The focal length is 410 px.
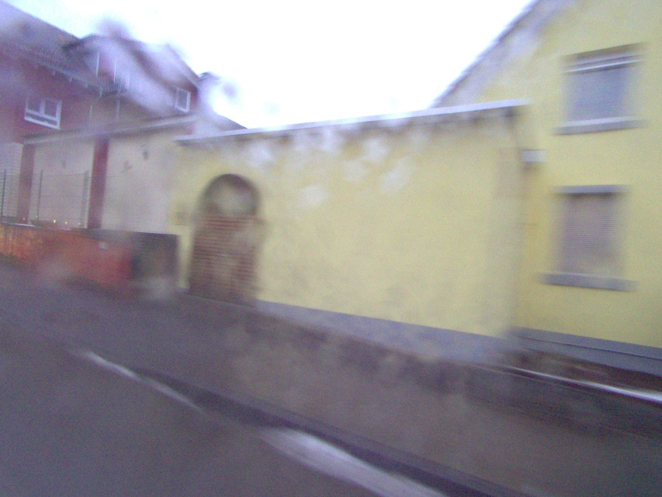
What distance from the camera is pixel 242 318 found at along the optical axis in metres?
7.82

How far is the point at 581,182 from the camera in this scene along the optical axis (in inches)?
276

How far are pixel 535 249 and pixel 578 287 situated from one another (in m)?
0.96

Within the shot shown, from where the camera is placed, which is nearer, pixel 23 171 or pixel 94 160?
pixel 94 160

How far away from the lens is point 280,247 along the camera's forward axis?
8.15 meters

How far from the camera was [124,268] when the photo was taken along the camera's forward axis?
8637 millimetres

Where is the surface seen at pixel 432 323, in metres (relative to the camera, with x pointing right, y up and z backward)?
(1.63, -1.16, -6.44)

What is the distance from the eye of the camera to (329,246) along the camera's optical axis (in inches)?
298

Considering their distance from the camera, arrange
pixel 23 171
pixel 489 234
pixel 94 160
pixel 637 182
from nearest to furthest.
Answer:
pixel 489 234
pixel 637 182
pixel 94 160
pixel 23 171

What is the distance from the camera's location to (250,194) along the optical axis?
11735 mm

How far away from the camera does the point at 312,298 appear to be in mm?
7658

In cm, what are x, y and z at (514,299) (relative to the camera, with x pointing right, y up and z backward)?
(311, -83, -678)

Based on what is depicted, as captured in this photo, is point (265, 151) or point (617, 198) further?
point (265, 151)

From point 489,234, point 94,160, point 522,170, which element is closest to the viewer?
point 522,170

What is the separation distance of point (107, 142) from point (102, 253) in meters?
5.04

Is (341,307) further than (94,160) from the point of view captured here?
No

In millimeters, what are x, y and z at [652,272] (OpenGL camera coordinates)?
(5222, -380, -6373)

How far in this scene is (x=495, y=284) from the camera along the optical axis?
236 inches

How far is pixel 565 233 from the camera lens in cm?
716

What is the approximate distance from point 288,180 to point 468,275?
391 cm

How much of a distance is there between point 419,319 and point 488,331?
110cm

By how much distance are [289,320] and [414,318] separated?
2505 millimetres

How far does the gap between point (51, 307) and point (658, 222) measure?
1014cm
